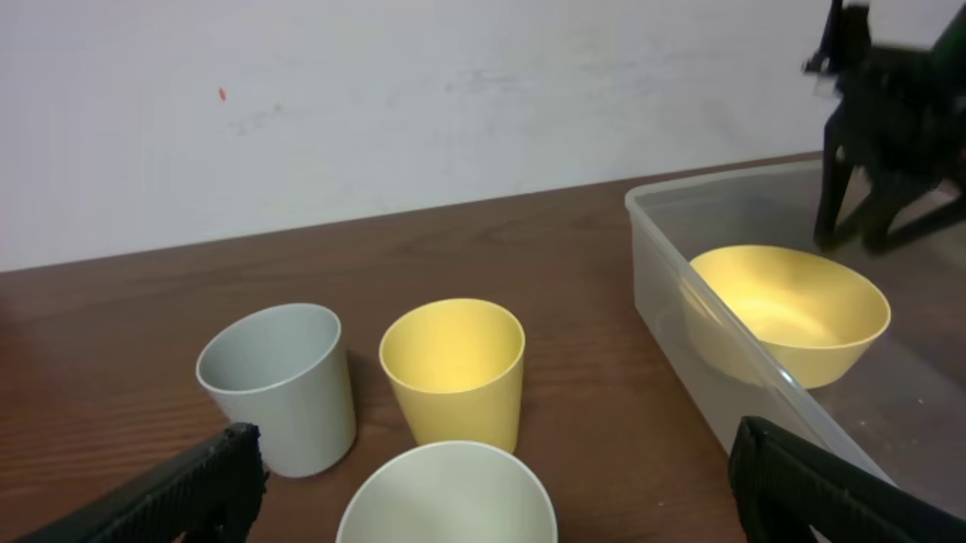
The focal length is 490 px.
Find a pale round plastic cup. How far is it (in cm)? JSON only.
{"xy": [455, 492], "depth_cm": 21.2}
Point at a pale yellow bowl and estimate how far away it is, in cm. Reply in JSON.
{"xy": [812, 309], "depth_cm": 34.3}
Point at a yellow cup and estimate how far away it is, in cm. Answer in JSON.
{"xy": [450, 349], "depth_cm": 30.0}
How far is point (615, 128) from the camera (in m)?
0.570
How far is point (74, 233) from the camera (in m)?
0.559
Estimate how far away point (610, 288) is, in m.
0.425
